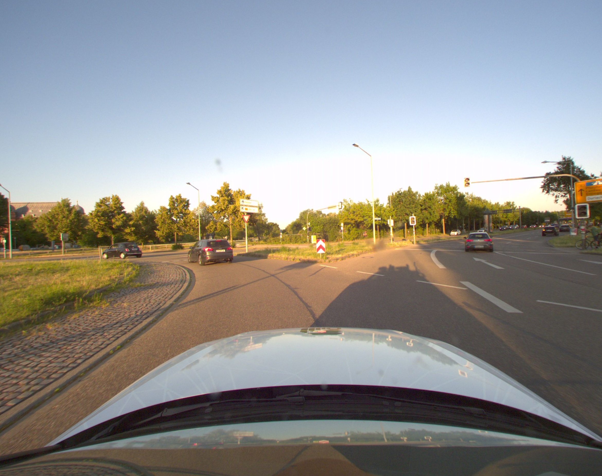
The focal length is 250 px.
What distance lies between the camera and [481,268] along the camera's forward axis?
9.54 m

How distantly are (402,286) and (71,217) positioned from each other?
6033 cm

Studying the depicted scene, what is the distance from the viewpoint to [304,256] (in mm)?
15222

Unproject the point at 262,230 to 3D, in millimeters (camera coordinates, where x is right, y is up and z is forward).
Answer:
(-10500, 2033, 70638)

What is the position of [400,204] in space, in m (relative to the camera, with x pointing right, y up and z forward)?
(22.53, 7.41, 54.45)

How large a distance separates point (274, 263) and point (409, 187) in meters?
46.8

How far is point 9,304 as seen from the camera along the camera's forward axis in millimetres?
5702

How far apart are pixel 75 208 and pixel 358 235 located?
54.0 m

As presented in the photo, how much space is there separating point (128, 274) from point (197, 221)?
3428 centimetres

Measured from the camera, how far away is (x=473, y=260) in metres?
12.2

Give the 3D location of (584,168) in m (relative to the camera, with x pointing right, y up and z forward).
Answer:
(37.60, 9.07, 30.31)

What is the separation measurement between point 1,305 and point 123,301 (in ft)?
6.91

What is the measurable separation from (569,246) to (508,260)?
13144mm

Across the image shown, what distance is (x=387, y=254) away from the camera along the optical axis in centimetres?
1715

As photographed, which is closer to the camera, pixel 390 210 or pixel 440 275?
pixel 440 275

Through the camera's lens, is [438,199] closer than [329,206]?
No

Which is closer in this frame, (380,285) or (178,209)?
(380,285)

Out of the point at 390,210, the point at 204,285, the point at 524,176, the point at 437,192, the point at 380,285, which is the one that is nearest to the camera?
the point at 380,285

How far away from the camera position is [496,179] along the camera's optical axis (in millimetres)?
19434

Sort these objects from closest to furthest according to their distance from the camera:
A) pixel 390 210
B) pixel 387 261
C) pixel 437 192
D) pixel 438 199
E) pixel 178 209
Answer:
pixel 387 261 → pixel 178 209 → pixel 390 210 → pixel 438 199 → pixel 437 192

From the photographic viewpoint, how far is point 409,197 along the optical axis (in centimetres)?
5030

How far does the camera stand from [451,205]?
59.4 meters

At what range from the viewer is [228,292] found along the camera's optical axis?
710cm
